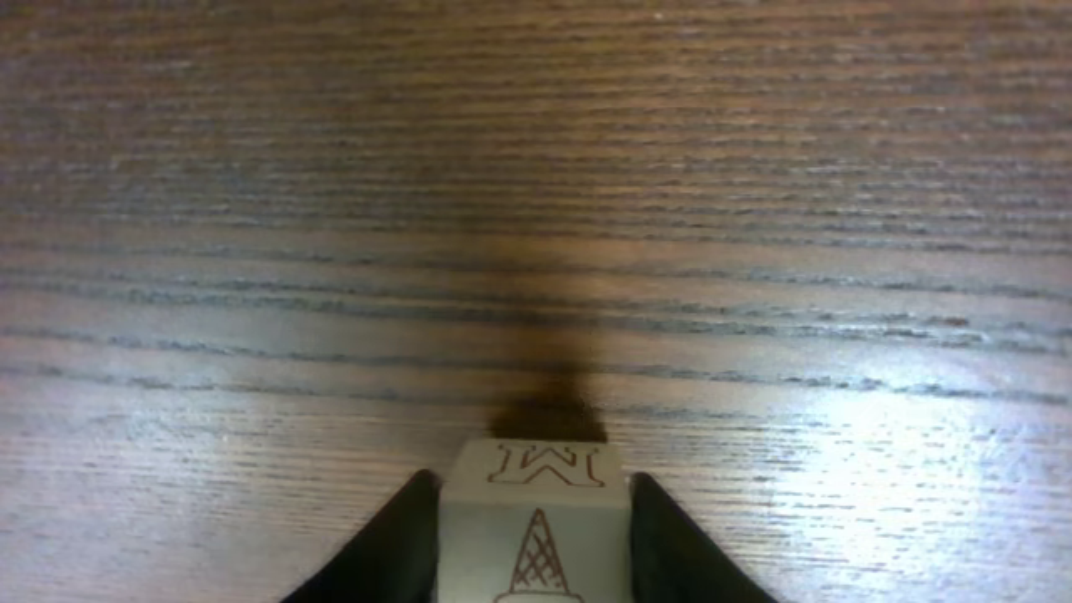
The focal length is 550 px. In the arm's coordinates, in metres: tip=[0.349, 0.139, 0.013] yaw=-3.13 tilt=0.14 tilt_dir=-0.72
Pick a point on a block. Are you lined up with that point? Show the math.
Block: pixel (533, 499)
Spot straight below the gripper: (530, 499)
Error right in the picture: about 0.002 m
Error up in the picture: about 0.010 m
Picture right, in the arm's axes = (cos(yaw), sin(yaw)) = (cos(-3.13), sin(-3.13)) = (-1.000, -0.012)
Picture up, in the arm's axes = (-sin(yaw), cos(yaw)) = (0.012, -1.000)
Move = error right * picture right + error up * picture up = 0.002 * (-1.000, -0.012) + 0.010 * (0.012, -1.000) = (-0.002, -0.010) m
Goal = tip + move = (0.349, 0.139) + (-0.002, -0.010) = (0.347, 0.129) m
Length of the move = sqrt((-0.002)^2 + (-0.010)^2) = 0.010 m
Lined up (within 0.02 m)? 0.010 < 0.02, so yes
